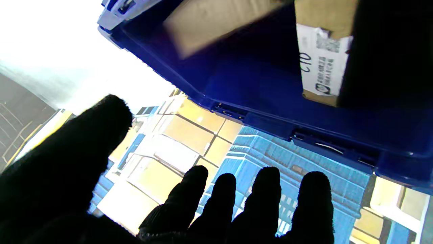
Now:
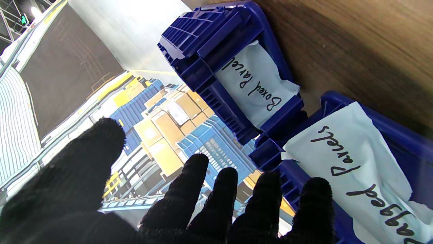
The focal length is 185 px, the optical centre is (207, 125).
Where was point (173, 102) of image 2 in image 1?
[160, 137]
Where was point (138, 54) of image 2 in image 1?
[73, 79]
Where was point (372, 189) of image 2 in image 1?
out of view
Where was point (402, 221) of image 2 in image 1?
out of view
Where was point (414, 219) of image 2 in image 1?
out of view
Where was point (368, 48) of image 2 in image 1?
out of view
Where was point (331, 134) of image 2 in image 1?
out of view
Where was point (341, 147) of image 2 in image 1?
out of view
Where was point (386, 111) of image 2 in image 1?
out of view
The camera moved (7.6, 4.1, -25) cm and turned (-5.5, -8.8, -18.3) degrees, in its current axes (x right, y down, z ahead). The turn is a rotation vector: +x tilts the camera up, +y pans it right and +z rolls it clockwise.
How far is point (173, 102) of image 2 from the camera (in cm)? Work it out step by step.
In image 1: (160, 137)
Lens distortion: small
Without the rotation = (160, 137) rotated by (5.5, 8.8, 18.3) degrees = (190, 109)
Parallax in x = 190 - 173 = 17 px
Pixels from centre = 190 - 207 = -17 px
Depth = (focal length * move right - pixels from centre * move ahead) / parallax = (185 * 7.6 - (-17) * (-25)) / 17 = (1406 - 425) / 17 = 981 / 17 = 57.7 cm
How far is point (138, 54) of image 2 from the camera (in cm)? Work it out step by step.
In image 1: (73, 79)
Lens distortion: small
Without the rotation = (73, 79) rotated by (5.5, 8.8, 18.3) degrees = (130, 31)
Parallax in y = 31 - 54 = -23 px
Pixels from centre = 31 - 125 = -94 px
Depth = (focal length * move down - pixels from centre * move ahead) / parallax = (185 * 4.1 - (-94) * (-25)) / (-23) = (758.5 - 2350) / (-23) = -1591.5 / (-23) = 69.2 cm
